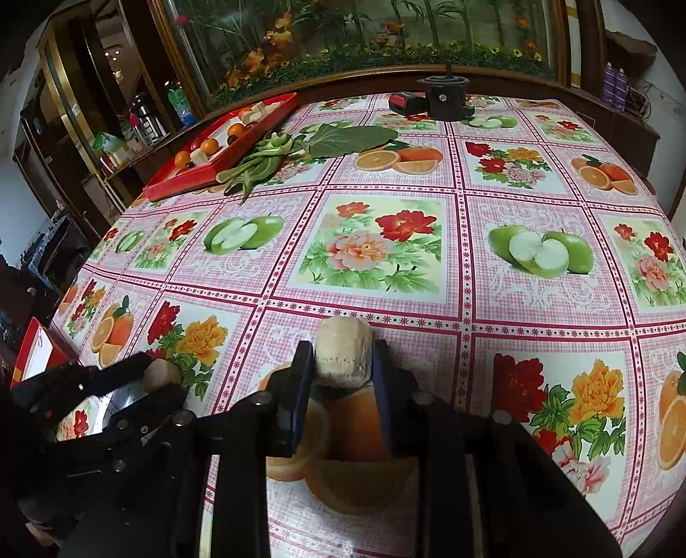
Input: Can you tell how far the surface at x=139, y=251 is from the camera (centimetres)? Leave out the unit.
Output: 26.2
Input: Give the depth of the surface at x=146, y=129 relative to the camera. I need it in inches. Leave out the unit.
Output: 45.0
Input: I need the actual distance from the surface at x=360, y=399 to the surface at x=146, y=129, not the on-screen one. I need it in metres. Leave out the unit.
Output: 1.933
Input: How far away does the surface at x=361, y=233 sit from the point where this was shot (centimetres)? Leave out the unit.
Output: 18.0
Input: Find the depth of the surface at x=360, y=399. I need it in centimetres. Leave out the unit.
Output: 11.4
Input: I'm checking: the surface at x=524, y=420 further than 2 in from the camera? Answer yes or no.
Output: Yes
